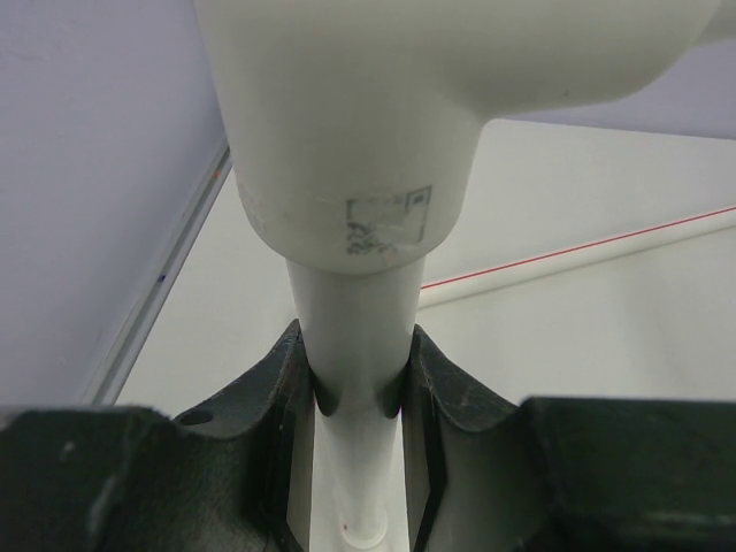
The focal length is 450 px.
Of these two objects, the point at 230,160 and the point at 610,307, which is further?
the point at 230,160

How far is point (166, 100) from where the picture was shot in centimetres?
51.8

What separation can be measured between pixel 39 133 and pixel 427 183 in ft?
1.360

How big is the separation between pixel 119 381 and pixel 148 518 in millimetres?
455

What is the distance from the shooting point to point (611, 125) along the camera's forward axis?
0.646 m

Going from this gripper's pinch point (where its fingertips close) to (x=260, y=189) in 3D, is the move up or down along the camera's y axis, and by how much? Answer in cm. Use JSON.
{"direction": "up", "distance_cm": 3.2}

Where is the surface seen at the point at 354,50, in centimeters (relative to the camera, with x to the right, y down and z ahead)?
(-0.2, -2.6, 5.0)

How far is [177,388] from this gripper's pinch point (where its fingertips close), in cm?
32.9

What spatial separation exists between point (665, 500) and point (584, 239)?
53.6cm

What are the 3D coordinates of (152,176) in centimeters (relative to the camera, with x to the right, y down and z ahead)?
(-24.8, -11.7, 51.2)

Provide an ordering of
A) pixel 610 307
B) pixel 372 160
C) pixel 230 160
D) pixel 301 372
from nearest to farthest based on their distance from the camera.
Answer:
pixel 372 160 < pixel 301 372 < pixel 610 307 < pixel 230 160

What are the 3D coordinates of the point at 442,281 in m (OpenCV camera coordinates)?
(0.075, 0.003, 0.468)

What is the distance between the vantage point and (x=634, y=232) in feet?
1.607

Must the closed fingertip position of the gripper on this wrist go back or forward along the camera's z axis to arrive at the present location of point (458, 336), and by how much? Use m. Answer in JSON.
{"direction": "forward", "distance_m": 0.293}

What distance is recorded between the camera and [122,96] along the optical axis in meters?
0.446

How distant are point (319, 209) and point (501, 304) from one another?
42.2 cm

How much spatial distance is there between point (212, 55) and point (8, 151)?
37.9cm

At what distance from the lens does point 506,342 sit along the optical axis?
438 millimetres

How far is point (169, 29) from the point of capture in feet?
1.654

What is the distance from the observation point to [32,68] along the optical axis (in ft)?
1.136

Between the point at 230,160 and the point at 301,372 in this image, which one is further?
the point at 230,160

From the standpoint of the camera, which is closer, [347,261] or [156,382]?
[347,261]

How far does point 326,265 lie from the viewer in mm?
77

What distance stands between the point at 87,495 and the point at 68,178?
0.451 meters

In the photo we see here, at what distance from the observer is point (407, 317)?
101 millimetres

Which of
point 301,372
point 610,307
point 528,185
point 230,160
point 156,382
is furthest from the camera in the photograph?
point 230,160

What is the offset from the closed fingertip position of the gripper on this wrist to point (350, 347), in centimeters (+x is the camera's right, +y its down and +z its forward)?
(-0.1, -0.3, -4.8)
